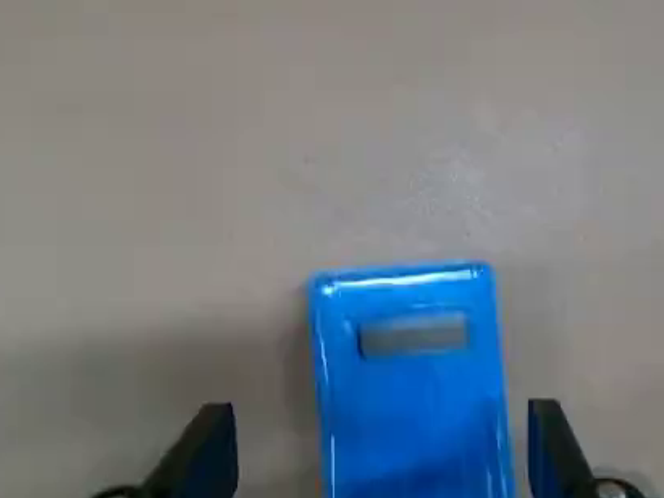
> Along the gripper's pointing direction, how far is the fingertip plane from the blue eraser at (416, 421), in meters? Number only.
0.006
